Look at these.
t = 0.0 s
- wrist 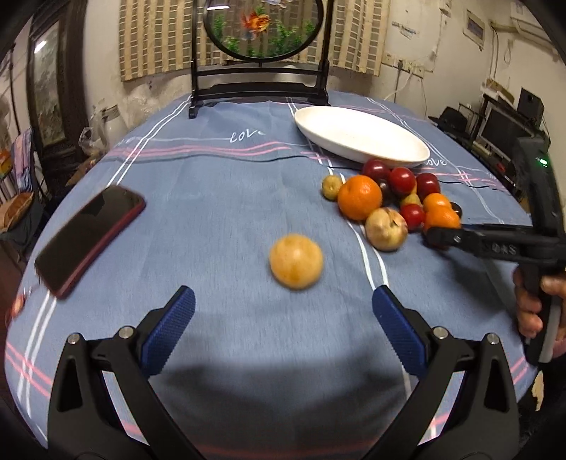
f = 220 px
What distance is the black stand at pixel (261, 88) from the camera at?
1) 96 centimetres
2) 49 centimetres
2
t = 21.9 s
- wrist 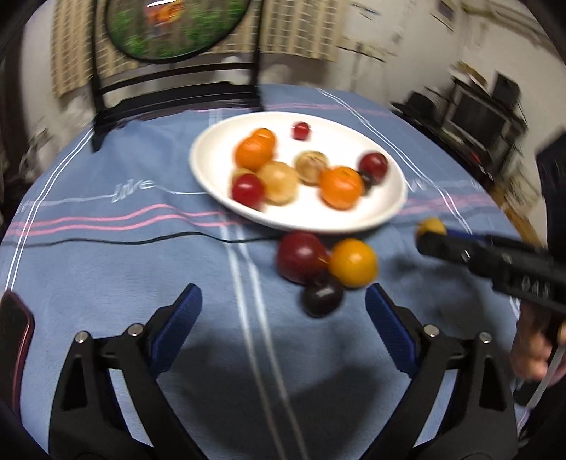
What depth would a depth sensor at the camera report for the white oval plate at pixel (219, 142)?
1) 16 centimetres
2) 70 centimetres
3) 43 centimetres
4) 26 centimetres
4
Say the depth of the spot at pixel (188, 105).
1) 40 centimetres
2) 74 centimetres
1
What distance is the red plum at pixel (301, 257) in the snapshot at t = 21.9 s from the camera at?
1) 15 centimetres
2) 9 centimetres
1
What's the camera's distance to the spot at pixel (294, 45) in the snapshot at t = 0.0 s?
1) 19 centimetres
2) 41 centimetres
2
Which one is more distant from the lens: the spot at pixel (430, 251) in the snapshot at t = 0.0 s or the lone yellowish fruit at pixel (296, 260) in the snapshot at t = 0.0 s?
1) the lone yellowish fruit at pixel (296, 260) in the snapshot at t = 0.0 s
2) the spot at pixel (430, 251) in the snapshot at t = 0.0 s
2
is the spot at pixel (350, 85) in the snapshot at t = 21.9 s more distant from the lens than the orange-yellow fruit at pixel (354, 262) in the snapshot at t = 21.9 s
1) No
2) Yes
2
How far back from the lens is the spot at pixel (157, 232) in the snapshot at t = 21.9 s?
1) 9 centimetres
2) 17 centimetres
2
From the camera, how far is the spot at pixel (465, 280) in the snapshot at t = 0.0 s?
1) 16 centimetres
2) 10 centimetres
1
